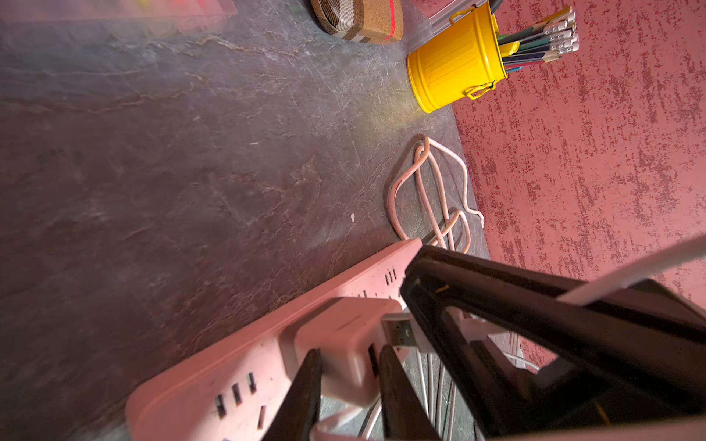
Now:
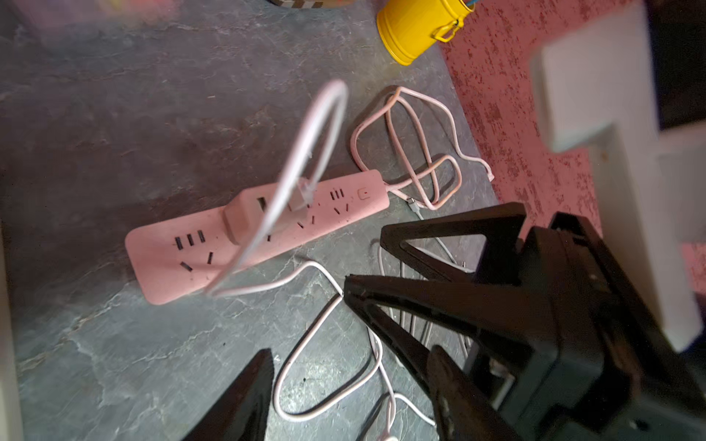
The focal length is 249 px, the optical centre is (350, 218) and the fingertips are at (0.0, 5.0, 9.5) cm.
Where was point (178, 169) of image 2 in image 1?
[206, 253]
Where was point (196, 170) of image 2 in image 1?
[230, 253]
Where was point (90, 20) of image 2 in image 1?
[101, 19]
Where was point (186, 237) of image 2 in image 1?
[231, 391]
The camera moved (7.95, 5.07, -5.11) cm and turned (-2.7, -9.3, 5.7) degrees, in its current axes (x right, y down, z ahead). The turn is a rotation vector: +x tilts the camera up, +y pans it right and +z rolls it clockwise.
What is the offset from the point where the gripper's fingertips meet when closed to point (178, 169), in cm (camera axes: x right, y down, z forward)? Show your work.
Match in image 1: (206, 253)
Lens distortion: small
Without the rotation = (206, 253) rotated by (2.7, 9.3, -5.7) degrees = (260, 250)
Parallax in x = 260 − 178 = 82 px
Pixels from centre = 260 − 350 = -90 px
Depth = (focal length × move right − pixels from centre × move ahead) / parallax = (249 × 7.95 − (-90) × (-5.11)) / 82 = (1979.55 − 459.9) / 82 = 1519.65 / 82 = 18.5 cm
Right of the camera = (x − centre x) × depth / focal length = (178 − 350) × 18.5 / 249 = -12.8 cm
Down from the camera = (y − centre y) × depth / focal length = (169 − 218) × 18.5 / 249 = -3.6 cm
From the fingertips = (right, down, depth) − fingertips = (-12.8, -3.6, 18.5) − (0.0, 5.0, 9.5) = (-12.8, -8.6, 9.0) cm
Between the fingers? no
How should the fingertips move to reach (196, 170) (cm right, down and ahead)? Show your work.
Match in image 1: (230, 253)
Lens distortion: small
Without the rotation = (230, 253) rotated by (2.7, 9.3, -5.7) degrees = (280, 248)
Parallax in x = 280 − 196 = 84 px
Pixels from centre = 280 − 350 = -70 px
Depth = (focal length × move right − pixels from centre × move ahead) / parallax = (249 × 7.95 − (-70) × (-5.11)) / 84 = (1979.55 − 357.7) / 84 = 1621.85 / 84 = 19.3 cm
Right of the camera ≈ -12.0 cm
Down from the camera ≈ -3.5 cm
From the fingertips = (right, down, depth) − fingertips = (-12.0, -3.5, 19.3) − (0.0, 5.0, 9.5) = (-12.0, -8.5, 9.8) cm
Between the fingers? no
